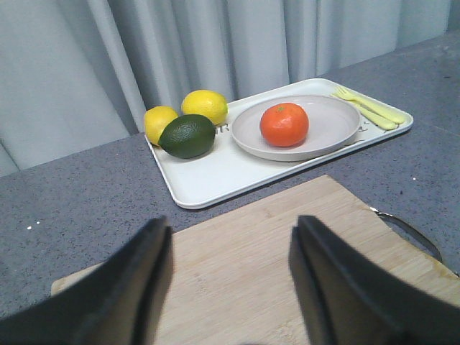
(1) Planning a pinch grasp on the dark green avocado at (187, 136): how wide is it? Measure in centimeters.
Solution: 7.7 centimeters
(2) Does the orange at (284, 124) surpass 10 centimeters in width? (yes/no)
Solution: No
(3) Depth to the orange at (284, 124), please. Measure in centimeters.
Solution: 49.3 centimeters
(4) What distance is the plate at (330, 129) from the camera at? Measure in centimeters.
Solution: 55.7 centimeters
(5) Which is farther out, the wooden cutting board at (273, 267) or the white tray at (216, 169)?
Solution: The white tray
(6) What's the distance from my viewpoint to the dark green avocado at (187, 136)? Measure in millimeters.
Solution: 509 millimeters
